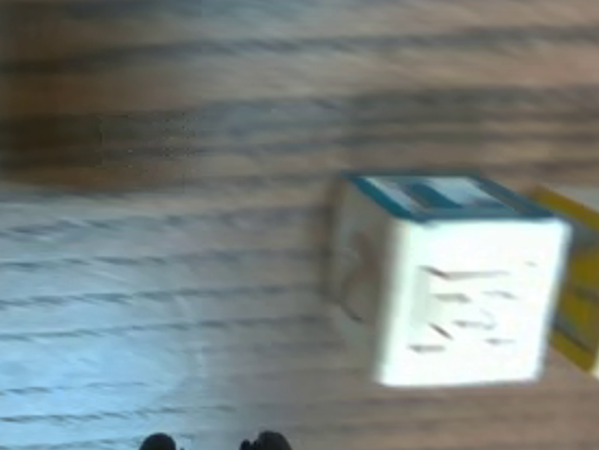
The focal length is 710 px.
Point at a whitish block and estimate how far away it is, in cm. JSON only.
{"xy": [450, 251], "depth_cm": 11.5}
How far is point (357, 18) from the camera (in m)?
0.130
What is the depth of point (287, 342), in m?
0.150
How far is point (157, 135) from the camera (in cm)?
13.2
